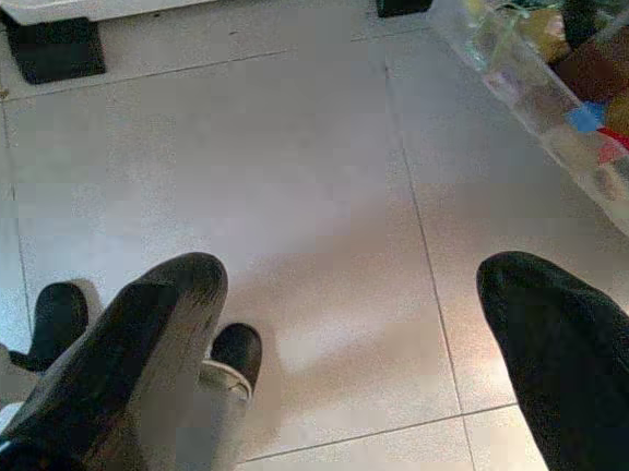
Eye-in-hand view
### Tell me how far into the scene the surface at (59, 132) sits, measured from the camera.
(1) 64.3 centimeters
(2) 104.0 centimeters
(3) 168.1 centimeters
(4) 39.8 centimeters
1

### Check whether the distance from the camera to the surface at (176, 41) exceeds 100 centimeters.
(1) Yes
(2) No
2

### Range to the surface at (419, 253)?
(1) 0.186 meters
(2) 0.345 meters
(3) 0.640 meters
3

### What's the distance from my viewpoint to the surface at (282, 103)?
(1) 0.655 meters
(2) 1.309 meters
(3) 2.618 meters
1

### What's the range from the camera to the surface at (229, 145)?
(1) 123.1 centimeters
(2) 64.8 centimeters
2

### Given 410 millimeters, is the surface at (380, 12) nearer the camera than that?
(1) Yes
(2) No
2

